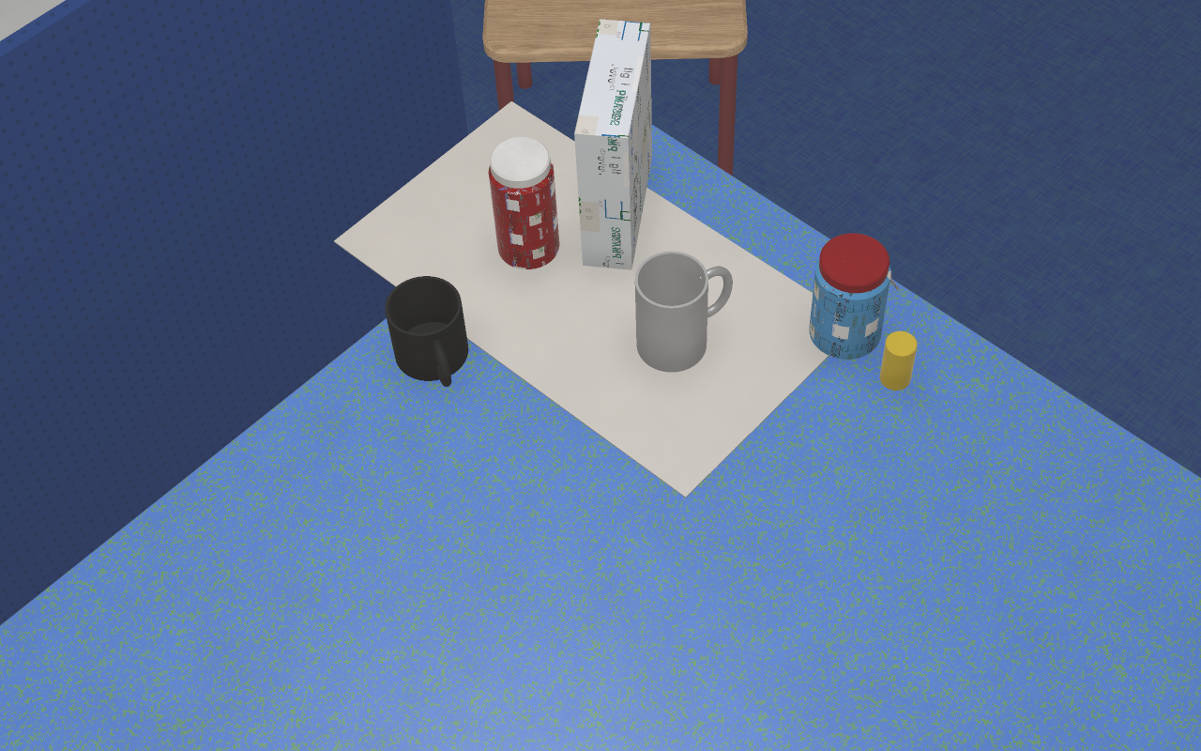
> does the box at pixel (x=615, y=144) sit further than 100 centimetres away from the lens
Yes
> Range to the jar at pixel (x=849, y=296)? Round it. Write numbers in words.
One hundred seventy-six centimetres
> Depth reading at the spot at pixel (x=651, y=355)? Round it. Write numbers in words.
One hundred eighty-three centimetres
> If you measured straight from the box at pixel (x=615, y=144) to the jar at pixel (x=849, y=296) with a ruler, what would you get? Round it. Write numbers in words.
Twenty-nine centimetres
> Need the farther of the spot at pixel (x=911, y=190) and the mug at pixel (x=678, y=326) from the camera.
The spot at pixel (x=911, y=190)
